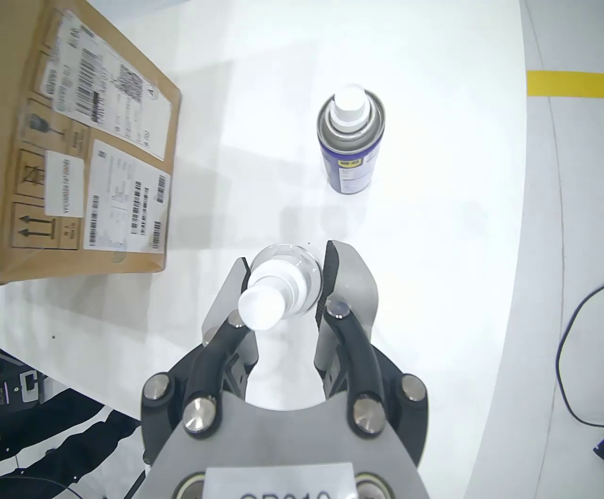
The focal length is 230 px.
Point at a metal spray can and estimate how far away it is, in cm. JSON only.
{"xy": [351, 122], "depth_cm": 13.1}
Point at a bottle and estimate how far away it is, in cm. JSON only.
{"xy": [286, 279], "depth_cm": 8.8}
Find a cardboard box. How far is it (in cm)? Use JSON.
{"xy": [88, 113], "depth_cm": 19.3}
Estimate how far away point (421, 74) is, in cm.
22.2
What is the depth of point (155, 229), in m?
0.278
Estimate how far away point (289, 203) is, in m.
0.256
